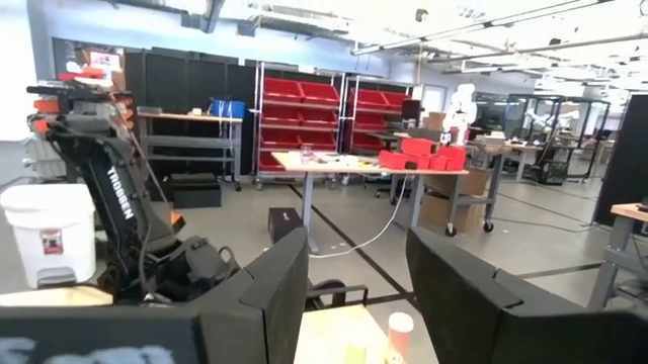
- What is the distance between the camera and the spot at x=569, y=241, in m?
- Approximately 3.559 metres
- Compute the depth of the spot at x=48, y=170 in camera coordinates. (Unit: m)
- Approximately 2.179 metres
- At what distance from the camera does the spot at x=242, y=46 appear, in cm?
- Approximately 504.9 centimetres
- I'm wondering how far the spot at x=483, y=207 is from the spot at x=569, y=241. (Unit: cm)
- Approximately 93.0 centimetres
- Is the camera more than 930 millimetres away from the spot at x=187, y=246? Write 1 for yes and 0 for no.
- 0
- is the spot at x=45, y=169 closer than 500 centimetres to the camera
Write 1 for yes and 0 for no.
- 1
